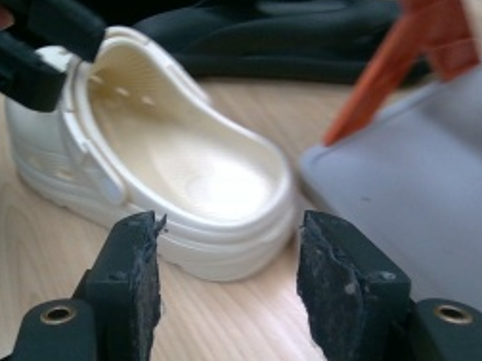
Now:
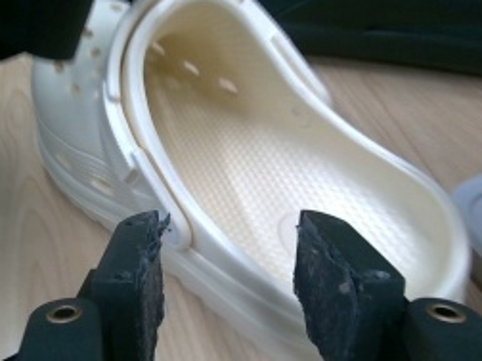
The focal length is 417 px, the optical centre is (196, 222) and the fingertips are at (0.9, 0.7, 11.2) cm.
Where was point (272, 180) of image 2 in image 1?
[182, 160]
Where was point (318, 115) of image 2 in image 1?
[204, 114]
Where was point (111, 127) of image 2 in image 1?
[68, 127]
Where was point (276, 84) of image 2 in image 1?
[174, 96]
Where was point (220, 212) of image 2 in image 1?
[149, 180]
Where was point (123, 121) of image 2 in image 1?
[76, 123]
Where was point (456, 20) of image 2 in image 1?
[299, 45]
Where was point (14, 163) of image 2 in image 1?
out of view
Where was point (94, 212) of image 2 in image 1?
[61, 198]
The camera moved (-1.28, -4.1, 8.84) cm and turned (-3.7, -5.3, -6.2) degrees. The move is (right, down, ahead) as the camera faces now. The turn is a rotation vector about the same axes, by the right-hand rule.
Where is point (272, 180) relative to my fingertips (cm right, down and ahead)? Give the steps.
Match in image 1: (182, 160)
Lens distortion: small
With the camera's turn undone = (182, 160) rotated by (3.7, 5.3, 6.2) degrees = (229, 133)
Parallax in y = 133 - 180 = -47 px
Pixels from centre = 133 - 222 = -89 px
Depth = (focal length * move down - pixels from centre * move ahead) / parallax = (417 * (-4.1) - (-89) * 8.84) / (-47) = (-1709.7 - (-786.76)) / (-47) = -922.94 / (-47) = 19.6 cm
Right of the camera = (x - centre x) * depth / focal length = (272 - 196) * 19.6 / 417 = 3.6 cm
Down from the camera = (y - centre y) * depth / focal length = (180 - 222) * 19.6 / 417 = -2.0 cm
From the fingertips = (right, down, depth) - fingertips = (3.6, -2.0, 19.6) - (0.9, 0.7, 11.2) = (2.7, -2.7, 8.4) cm
Between the fingers? no
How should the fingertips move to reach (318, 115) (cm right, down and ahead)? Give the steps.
Match in image 1: (204, 114)
Lens distortion: small
With the camera's turn undone = (204, 114) rotated by (3.7, 5.3, 6.2) degrees = (257, 88)
Parallax in x = 257 - 318 = -61 px
Pixels from centre = 257 - 196 = 61 px
Depth = (focal length * move right - pixels from centre * move ahead) / parallax = (417 * (-1.28) - 61 * 8.84) / (-61) = (-533.76 - 539.24) / (-61) = -1073 / (-61) = 17.6 cm
Right of the camera = (x - centre x) * depth / focal length = (318 - 196) * 17.6 / 417 = 5.1 cm
Down from the camera = (y - centre y) * depth / focal length = (115 - 222) * 17.6 / 417 = -4.5 cm
From the fingertips = (right, down, depth) - fingertips = (5.1, -4.5, 17.6) - (0.9, 0.7, 11.2) = (4.2, -5.2, 6.4) cm
Between the fingers? no
